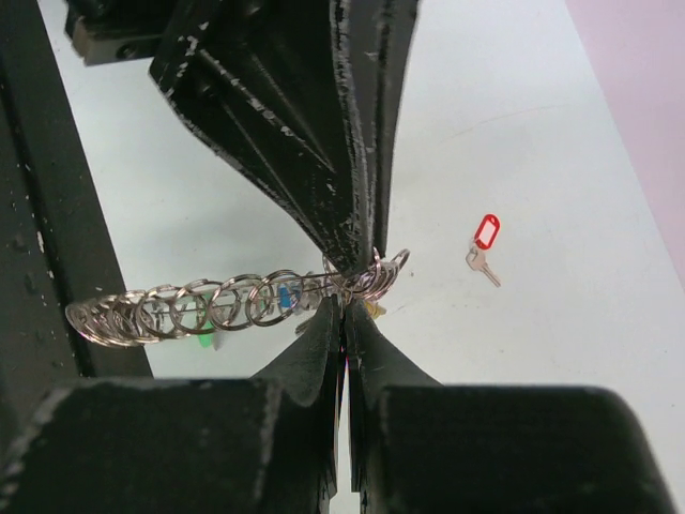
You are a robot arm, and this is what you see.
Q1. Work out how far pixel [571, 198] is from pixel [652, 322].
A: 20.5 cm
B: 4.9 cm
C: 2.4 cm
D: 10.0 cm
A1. A

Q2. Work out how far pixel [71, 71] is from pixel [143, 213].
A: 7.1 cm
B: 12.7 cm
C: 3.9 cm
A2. B

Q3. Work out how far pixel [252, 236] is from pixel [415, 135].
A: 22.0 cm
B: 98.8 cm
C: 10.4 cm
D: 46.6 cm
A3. A

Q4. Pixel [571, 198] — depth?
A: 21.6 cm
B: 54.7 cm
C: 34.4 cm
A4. B

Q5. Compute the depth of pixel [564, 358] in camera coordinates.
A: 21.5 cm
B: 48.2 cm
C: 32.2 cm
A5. B

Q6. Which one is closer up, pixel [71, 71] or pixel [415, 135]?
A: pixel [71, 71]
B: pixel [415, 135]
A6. A

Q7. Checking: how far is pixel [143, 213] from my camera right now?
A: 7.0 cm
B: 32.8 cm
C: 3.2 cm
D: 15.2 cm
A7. B

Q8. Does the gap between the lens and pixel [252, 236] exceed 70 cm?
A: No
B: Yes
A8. A

